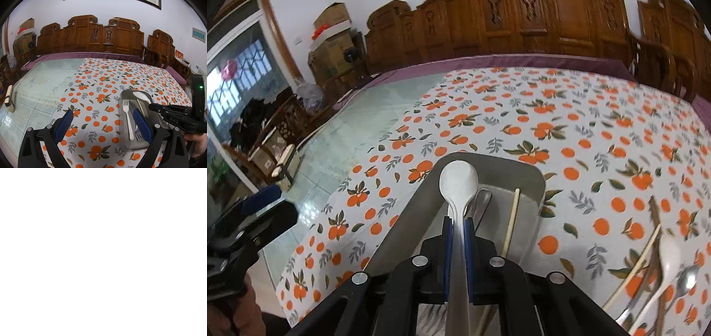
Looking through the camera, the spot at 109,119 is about 25.0cm away.
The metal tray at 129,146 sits 17.8cm from the camera.
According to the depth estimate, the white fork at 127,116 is 25.1cm from the camera.
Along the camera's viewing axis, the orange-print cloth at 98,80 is 41.1cm out.
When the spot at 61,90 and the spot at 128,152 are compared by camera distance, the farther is the spot at 61,90.
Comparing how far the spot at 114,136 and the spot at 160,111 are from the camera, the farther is the spot at 114,136.
